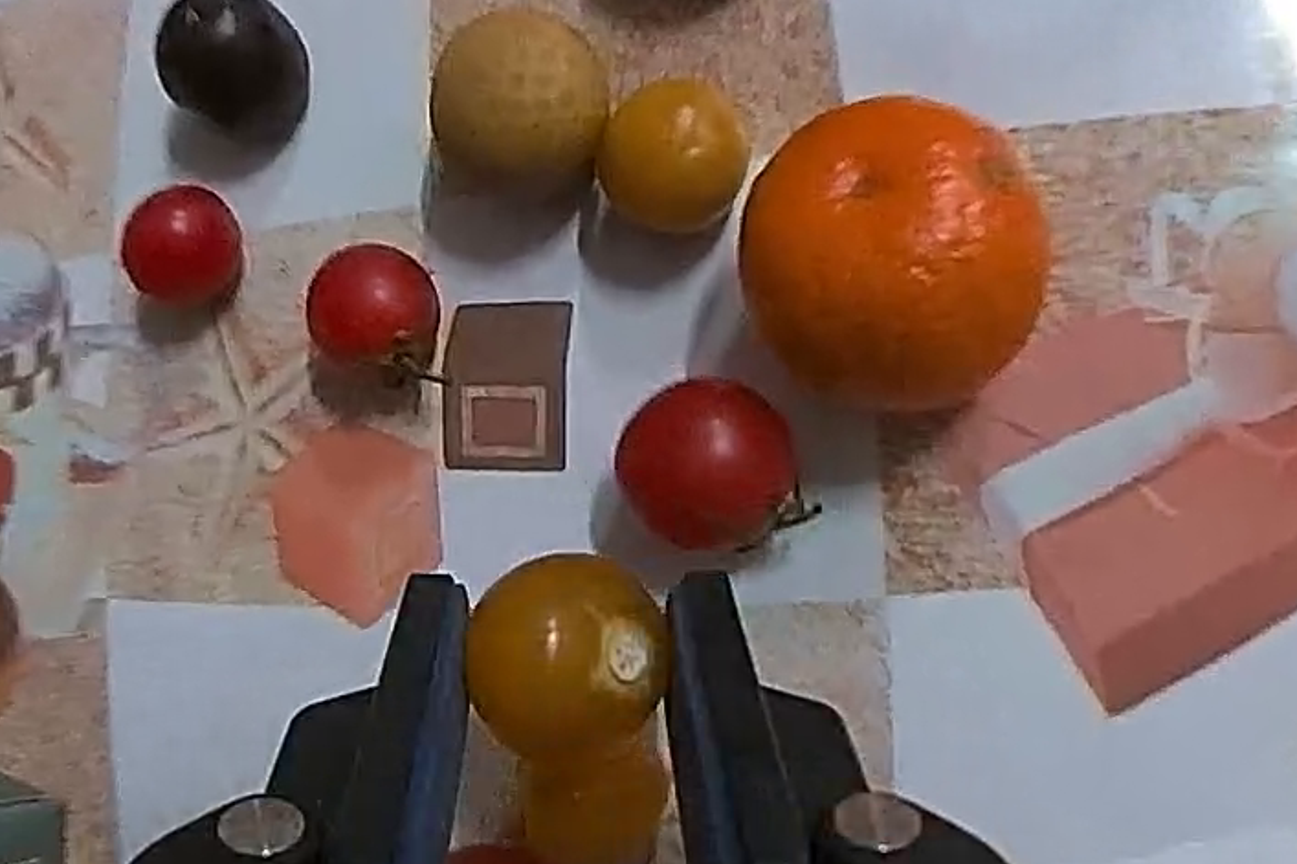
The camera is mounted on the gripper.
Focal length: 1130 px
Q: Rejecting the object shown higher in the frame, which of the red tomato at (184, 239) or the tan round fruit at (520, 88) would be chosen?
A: the red tomato
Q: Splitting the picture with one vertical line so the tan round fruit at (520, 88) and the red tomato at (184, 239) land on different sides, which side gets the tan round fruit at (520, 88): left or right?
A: right
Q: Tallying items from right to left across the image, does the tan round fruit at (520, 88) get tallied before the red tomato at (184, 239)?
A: yes
